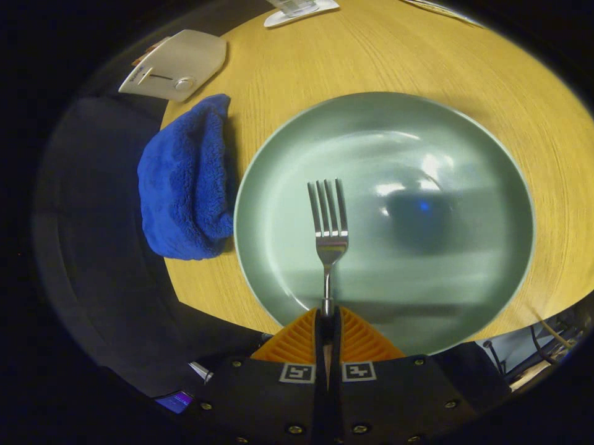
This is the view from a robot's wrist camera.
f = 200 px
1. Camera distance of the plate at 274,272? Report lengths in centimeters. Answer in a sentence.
The z-distance from the camera to the plate at 274,272 is 15 cm.
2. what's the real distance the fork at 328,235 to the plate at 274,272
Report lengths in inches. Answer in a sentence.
distance from the fork at 328,235 to the plate at 274,272 is roughly 2 in
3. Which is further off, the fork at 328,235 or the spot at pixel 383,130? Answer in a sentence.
Between the spot at pixel 383,130 and the fork at 328,235, the one that lies farther from the camera is the fork at 328,235.
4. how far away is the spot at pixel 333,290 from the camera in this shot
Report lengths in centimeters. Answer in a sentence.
The distance between the lens and the spot at pixel 333,290 is 14 cm.
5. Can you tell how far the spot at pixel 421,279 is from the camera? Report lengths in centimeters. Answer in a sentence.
The spot at pixel 421,279 is at a depth of 10 cm.
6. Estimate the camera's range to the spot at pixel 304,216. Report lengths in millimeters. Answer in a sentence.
Measured from the camera, the spot at pixel 304,216 is 138 mm away.
